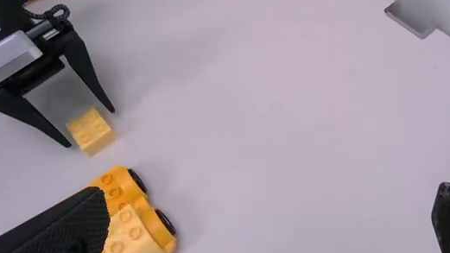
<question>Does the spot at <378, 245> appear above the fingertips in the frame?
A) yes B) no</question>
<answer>B</answer>
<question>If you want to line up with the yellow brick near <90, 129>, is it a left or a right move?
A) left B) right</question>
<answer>A</answer>
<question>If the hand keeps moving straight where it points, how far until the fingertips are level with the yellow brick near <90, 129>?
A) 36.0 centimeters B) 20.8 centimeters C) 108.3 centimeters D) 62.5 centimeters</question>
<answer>B</answer>
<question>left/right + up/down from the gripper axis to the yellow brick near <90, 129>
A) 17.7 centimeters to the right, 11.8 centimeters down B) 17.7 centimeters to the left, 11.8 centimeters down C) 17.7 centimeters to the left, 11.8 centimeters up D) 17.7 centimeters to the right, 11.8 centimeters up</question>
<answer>B</answer>
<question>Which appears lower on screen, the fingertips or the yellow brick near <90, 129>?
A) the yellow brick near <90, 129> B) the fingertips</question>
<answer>B</answer>
